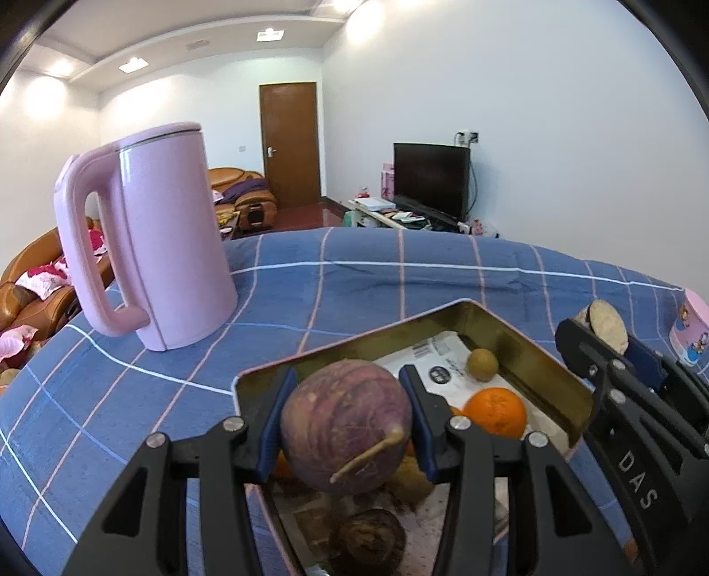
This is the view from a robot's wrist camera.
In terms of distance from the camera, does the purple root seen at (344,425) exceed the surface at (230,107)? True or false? false
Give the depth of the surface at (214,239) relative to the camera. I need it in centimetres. 25.4
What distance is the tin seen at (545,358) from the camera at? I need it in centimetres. 15.6
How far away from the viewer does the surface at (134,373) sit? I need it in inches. 7.9
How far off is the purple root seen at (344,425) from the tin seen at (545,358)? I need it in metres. 0.168
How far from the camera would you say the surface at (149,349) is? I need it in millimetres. 235
